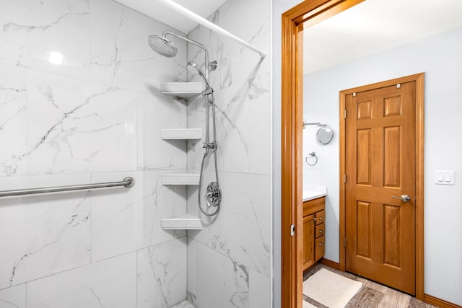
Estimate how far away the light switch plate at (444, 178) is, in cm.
185.5
